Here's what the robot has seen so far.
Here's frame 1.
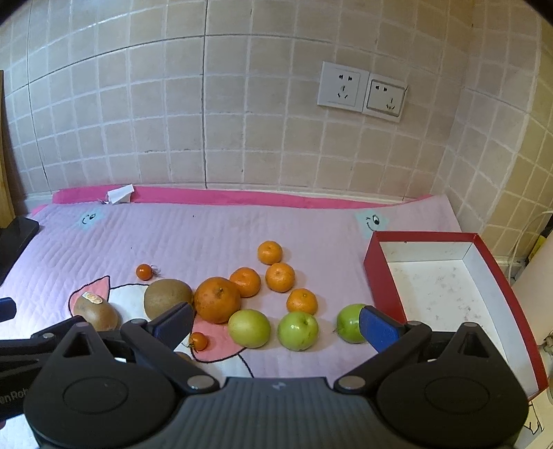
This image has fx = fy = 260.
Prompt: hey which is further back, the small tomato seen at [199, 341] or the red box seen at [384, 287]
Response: The red box.

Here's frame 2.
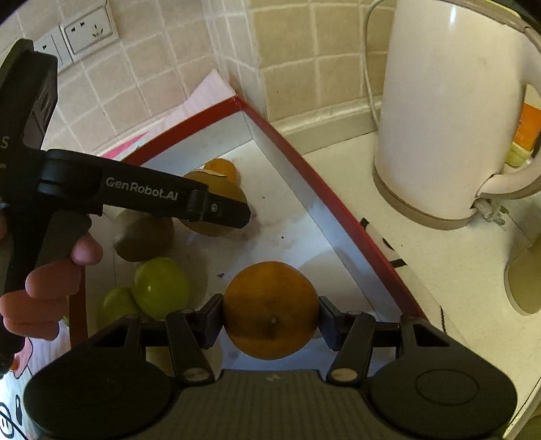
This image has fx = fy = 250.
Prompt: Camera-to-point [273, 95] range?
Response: Roughly 10.4 inches.

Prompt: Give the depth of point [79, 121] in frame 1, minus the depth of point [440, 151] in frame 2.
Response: 7.5 inches.

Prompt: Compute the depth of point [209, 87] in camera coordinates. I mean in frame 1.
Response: Roughly 14.9 inches.

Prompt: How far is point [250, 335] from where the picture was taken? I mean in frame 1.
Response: Roughly 10.4 inches.

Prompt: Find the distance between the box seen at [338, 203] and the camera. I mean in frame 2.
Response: Roughly 5.8 inches.

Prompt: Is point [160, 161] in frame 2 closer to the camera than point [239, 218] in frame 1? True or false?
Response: True.

